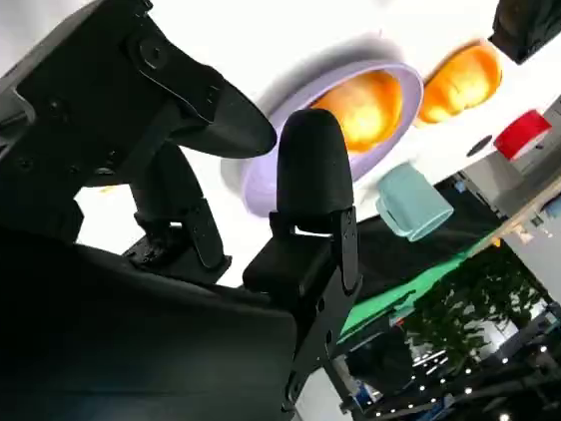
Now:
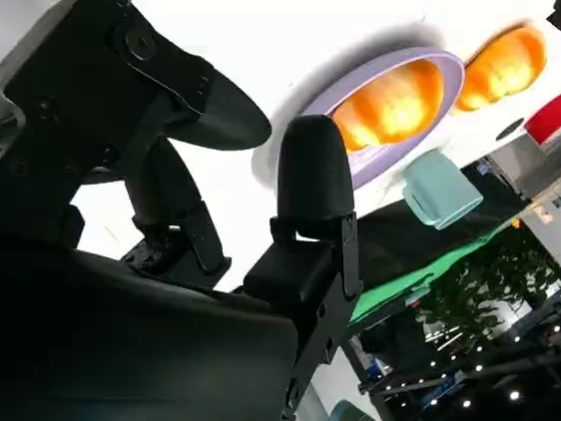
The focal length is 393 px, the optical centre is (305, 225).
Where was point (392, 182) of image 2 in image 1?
[367, 194]
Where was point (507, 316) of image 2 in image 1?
[493, 337]
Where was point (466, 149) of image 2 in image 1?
[438, 164]
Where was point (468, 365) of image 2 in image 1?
[457, 388]
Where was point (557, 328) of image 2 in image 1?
[544, 349]
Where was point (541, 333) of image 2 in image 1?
[528, 354]
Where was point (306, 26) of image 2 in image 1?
[267, 36]
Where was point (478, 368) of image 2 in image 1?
[467, 391]
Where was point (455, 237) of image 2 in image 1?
[436, 255]
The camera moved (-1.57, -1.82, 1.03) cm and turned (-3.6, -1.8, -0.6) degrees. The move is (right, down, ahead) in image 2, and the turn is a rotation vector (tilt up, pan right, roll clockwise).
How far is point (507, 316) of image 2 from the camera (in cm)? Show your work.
Match in image 1: (493, 337)
Lens distortion: small
Corrected for the turn = (493, 337) rotated by (3.6, 1.8, 0.6) degrees = (504, 314)
Disparity in x = 504 - 507 = -3 px, too small to triangulate
Depth ≈ 386.5 cm
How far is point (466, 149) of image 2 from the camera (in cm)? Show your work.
Match in image 1: (438, 164)
Lens distortion: small
Corrected for the turn = (438, 164) rotated by (3.6, 1.8, 0.6) degrees = (454, 139)
Disparity in x = 454 - 466 = -12 px
Pixels from centre = 454 - 305 = 149 px
Depth = (focal length * move right - pixels from centre * move ahead) / disparity = (393 * (-1.57) - 149 * 1.03) / (-12) = (-617.01 - 153.47) / (-12) = -770.48 / (-12) = 64.2 cm
